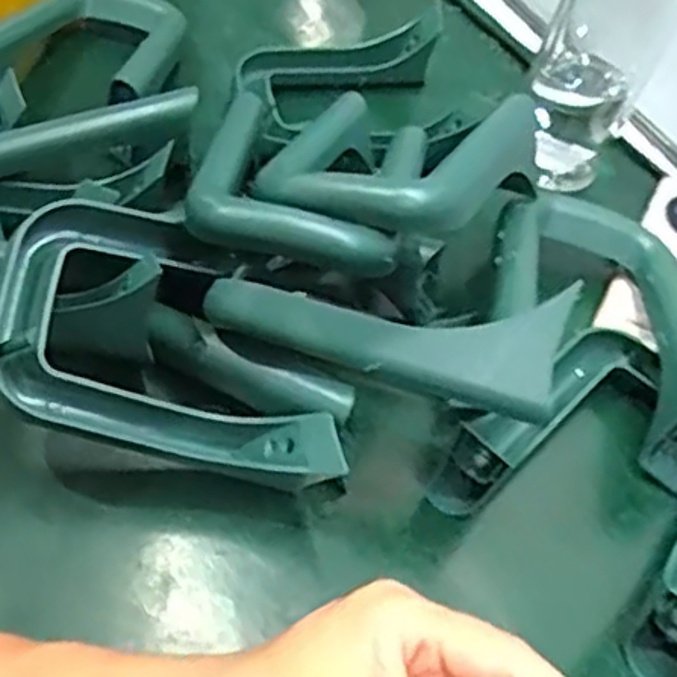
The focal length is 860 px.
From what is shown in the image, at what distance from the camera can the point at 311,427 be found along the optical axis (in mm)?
392

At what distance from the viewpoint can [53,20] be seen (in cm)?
57.6

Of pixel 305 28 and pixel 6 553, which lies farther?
pixel 305 28

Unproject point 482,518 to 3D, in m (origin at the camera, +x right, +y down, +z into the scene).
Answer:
(0.072, 0.092, 0.481)

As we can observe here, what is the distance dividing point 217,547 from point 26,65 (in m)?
0.37

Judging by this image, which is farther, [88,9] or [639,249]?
[88,9]

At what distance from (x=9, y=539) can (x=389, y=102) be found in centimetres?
41.4

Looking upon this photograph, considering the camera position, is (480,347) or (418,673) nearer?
(418,673)

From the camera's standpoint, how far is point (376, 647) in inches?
11.53

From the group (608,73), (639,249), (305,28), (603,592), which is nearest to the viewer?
(603,592)

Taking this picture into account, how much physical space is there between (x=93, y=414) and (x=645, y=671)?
0.858 feet

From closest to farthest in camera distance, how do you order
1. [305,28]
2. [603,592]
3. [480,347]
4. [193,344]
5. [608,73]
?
[480,347] → [193,344] → [603,592] → [608,73] → [305,28]

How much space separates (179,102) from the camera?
50.5 cm

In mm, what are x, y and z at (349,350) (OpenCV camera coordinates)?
(4, 5, 383)

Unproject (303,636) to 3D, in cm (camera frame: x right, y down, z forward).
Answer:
(-1.3, 9.6, 29.9)

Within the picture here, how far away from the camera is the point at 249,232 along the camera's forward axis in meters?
0.40

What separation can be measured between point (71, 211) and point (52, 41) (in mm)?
261

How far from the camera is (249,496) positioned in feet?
1.37

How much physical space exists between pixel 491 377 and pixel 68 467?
0.650 feet

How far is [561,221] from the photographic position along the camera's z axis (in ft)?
1.74

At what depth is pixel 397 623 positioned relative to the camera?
0.30 metres

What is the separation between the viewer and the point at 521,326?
0.38 meters

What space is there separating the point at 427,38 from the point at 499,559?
36.8 cm
